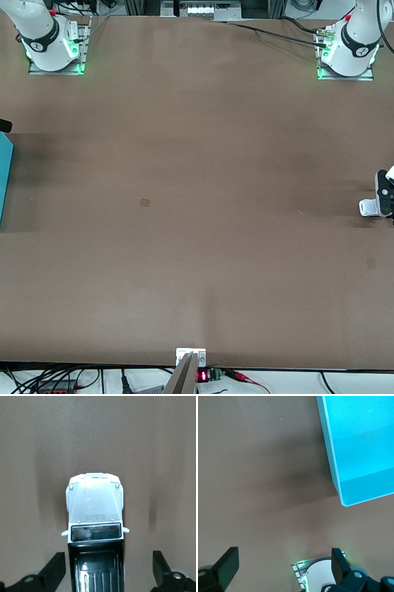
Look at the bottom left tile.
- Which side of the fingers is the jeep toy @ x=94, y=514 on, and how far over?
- left by 1.1 cm
